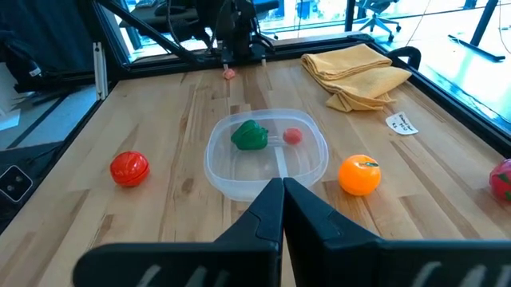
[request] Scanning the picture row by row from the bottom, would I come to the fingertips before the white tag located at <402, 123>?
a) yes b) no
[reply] a
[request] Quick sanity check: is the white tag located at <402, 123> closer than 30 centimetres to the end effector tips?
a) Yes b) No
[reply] b
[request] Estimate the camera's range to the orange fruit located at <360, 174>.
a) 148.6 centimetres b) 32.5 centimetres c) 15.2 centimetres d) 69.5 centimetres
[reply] b
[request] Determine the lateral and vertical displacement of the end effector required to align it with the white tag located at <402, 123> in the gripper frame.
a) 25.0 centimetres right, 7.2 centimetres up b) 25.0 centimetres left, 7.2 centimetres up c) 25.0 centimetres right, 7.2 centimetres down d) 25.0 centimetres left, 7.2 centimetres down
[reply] c
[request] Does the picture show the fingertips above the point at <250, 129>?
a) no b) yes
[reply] a
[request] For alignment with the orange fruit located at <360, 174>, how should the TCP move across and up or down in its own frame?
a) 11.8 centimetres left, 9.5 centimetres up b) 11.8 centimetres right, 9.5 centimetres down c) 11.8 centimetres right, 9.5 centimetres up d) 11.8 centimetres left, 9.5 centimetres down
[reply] b
